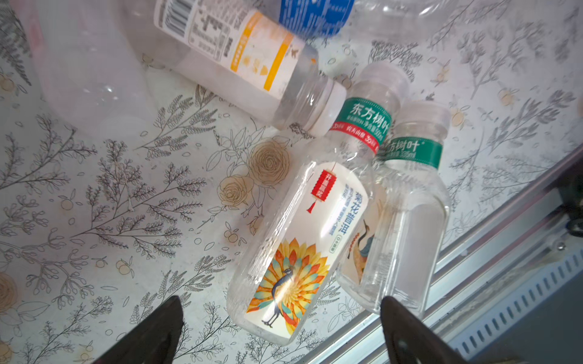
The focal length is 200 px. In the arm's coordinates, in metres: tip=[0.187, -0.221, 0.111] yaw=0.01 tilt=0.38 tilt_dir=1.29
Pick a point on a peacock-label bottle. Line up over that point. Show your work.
Peacock-label bottle: pixel (293, 252)
Where the gripper would land: (274, 267)
Error right in the image ≈ 0.013 m
Error up in the image ≈ 0.009 m
Image right, in the arm's axes = (cos(yaw), sin(yaw)) = (cos(0.01), sin(0.01)) = (1.000, 0.010)
Image up, in the arm's axes = (-sin(yaw), cos(yaw)) = (-0.010, 1.000)
Move = error right × image right + error up × image up = 0.013 × (1.000, 0.010) + 0.009 × (-0.010, 1.000) = (0.013, 0.009) m
New position = tip + move = (0.187, -0.221) + (0.013, 0.009) = (0.200, -0.212) m
Length of the move = √(0.013² + 0.009²) = 0.016 m
Lined up before moving (within 0.02 m)? 0.016 < 0.02, so yes
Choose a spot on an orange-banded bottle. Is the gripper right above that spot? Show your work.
Orange-banded bottle: pixel (240, 53)
Where the gripper would land: (274, 267)
Error right in the image ≈ -0.019 m
Error up in the image ≈ 0.125 m
Image right, in the arm's axes = (cos(yaw), sin(yaw)) = (cos(0.01), sin(0.01)) = (1.000, 0.010)
Image up, in the arm's axes = (-sin(yaw), cos(yaw)) = (-0.010, 1.000)
Move = error right × image right + error up × image up = -0.019 × (1.000, 0.010) + 0.125 × (-0.010, 1.000) = (-0.020, 0.125) m
New position = tip + move = (0.187, -0.221) + (-0.020, 0.125) = (0.167, -0.096) m
Length of the move = √((-0.020)² + 0.125²) = 0.127 m
Lined up (within 0.02 m)? 0.127 ≥ 0.02, so no
